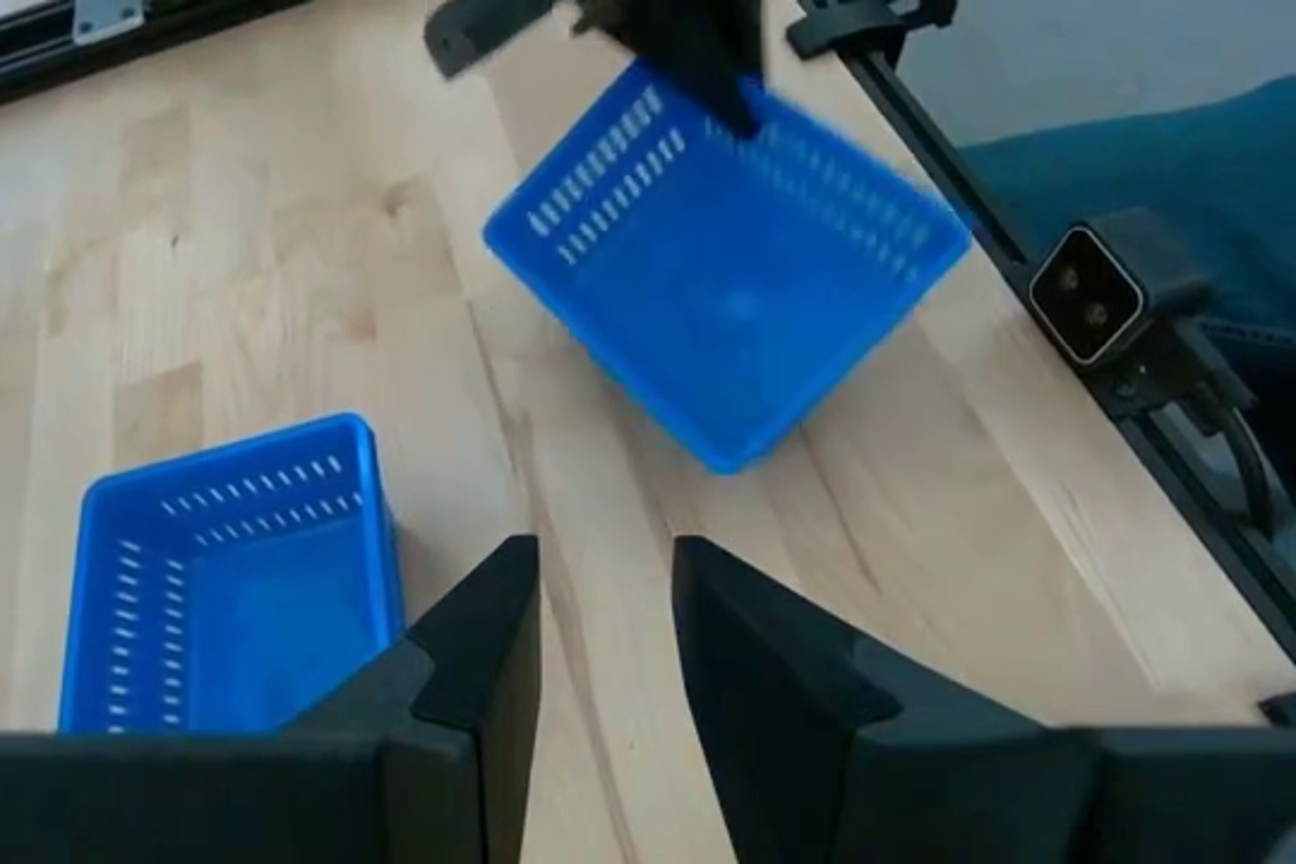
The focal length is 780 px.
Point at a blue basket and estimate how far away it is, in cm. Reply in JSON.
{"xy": [234, 589], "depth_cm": 32.7}
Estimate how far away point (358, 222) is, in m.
0.42
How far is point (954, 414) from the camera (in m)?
0.31
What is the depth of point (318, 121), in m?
0.47
